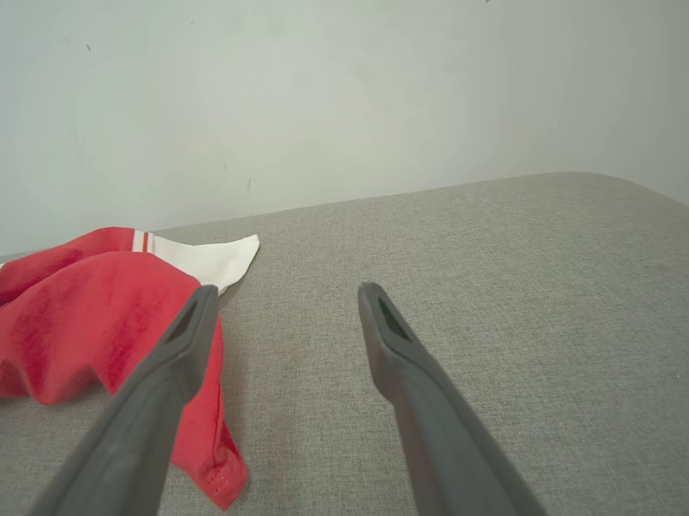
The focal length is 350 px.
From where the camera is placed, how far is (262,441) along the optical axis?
0.178m

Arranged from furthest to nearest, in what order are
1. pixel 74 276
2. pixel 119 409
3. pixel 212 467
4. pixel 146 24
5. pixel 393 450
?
1. pixel 146 24
2. pixel 74 276
3. pixel 393 450
4. pixel 212 467
5. pixel 119 409

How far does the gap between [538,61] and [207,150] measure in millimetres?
515

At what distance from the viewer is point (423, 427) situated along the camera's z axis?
7.0cm

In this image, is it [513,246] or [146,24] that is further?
[146,24]

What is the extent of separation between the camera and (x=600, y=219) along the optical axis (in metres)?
0.344

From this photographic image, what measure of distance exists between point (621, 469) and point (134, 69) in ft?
2.233

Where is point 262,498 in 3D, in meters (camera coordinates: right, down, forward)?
(-0.038, 0.114, 0.154)

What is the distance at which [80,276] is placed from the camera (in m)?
0.211

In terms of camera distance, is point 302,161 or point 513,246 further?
point 302,161

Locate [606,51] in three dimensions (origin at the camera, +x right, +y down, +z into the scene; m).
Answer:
(0.374, -0.295, 0.554)

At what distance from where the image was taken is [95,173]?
57.2 centimetres

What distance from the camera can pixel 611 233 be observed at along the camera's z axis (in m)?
0.319

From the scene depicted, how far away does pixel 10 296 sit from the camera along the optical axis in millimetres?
217

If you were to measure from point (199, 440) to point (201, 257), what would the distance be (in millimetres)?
219

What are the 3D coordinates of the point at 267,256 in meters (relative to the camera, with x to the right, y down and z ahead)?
(-0.074, -0.001, 0.333)

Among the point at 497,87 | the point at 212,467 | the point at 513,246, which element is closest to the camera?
the point at 212,467

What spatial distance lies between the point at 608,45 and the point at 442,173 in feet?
0.912

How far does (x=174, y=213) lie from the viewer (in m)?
0.615

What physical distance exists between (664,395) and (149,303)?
28.0 cm

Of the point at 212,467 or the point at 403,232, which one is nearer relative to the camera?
the point at 212,467

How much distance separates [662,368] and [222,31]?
1.963 ft

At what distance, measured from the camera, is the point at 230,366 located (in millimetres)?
219
